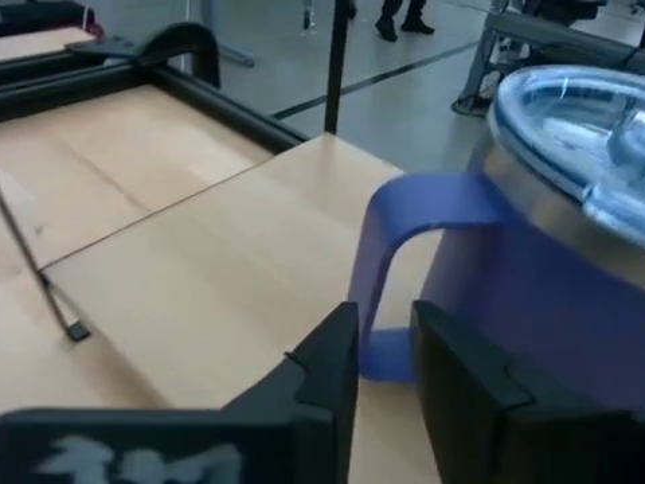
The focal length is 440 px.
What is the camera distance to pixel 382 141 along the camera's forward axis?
6.899 feet

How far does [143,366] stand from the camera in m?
0.16

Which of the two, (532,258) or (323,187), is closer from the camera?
(532,258)

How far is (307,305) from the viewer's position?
0.19 meters

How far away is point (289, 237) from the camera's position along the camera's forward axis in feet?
0.73

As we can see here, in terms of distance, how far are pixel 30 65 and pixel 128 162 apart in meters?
0.16

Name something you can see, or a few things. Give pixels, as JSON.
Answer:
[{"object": "blue-purple mug", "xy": [608, 270]}]

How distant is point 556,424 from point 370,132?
220.3 centimetres

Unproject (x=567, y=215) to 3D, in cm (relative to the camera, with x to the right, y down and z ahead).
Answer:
(5.8, -0.6, 10.0)

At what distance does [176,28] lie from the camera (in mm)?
436

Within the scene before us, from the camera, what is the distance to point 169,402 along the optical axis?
15.4cm

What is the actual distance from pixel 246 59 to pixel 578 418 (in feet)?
9.42

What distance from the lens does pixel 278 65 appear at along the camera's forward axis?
2699 mm

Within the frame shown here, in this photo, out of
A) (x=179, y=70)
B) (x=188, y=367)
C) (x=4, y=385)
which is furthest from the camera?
(x=179, y=70)

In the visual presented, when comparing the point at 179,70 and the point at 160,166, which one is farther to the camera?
the point at 179,70

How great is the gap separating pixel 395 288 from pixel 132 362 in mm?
115

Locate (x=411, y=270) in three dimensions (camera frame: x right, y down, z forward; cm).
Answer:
(4.4, 1.4, 21.3)

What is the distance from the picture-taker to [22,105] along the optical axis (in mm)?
367
